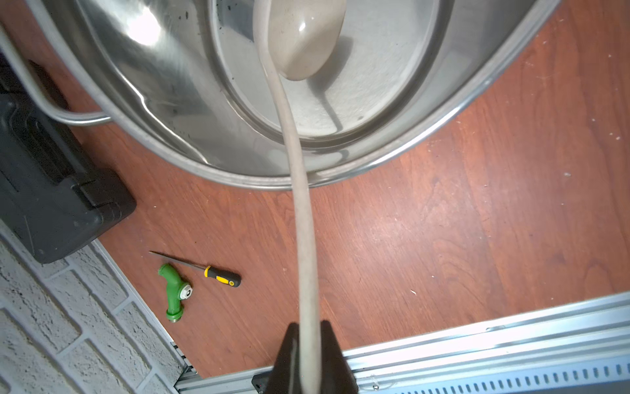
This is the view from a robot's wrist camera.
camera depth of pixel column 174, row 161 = 12.7 centimetres
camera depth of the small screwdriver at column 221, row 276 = 35.3 centimetres
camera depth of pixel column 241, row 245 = 34.2 centimetres
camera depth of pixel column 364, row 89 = 23.7 centimetres
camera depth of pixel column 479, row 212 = 26.1 centimetres
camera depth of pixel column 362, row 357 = 36.7 centimetres
